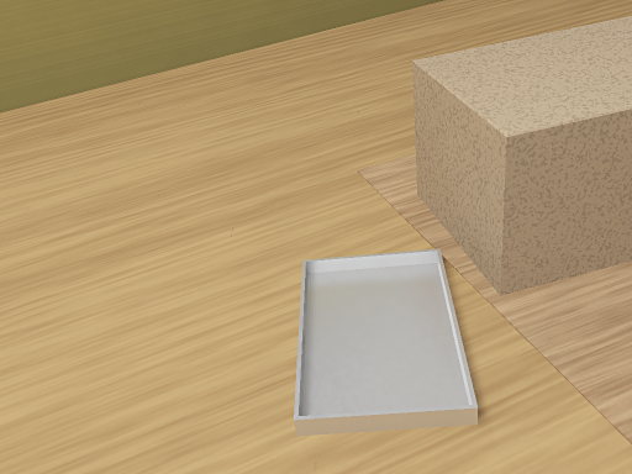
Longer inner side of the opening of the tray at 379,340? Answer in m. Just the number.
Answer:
0.112
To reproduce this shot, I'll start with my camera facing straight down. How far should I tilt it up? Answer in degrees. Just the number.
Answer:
57
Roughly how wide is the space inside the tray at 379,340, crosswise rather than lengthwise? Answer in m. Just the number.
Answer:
0.072
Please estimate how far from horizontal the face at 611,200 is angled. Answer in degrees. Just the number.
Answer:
90
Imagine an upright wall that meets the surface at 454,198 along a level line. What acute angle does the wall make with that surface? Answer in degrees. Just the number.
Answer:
0
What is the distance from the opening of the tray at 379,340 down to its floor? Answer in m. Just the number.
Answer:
0.008
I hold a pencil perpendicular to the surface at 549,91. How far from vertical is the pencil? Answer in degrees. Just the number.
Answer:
0
